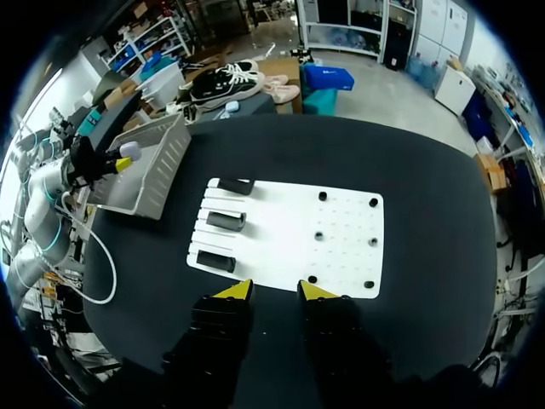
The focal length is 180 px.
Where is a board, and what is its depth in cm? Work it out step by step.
Pixel: (289, 235)
Edges: (281, 289), (292, 183)
Apparent span = √((292 - 281)² + (289 - 183)²) = 107 px
Physical span ≈ 16.1 cm
Depth = focal length · physical span / apparent span = 180 · 16.1 / 107 = 27.1 cm
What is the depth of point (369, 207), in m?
0.249
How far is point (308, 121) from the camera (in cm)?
33.6
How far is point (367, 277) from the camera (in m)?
0.215
